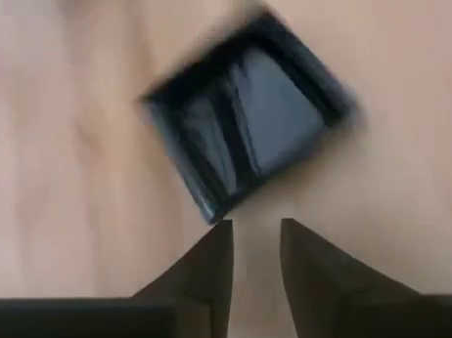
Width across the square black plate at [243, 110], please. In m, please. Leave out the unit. 0.063
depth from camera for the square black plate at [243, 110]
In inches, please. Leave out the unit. 4.7
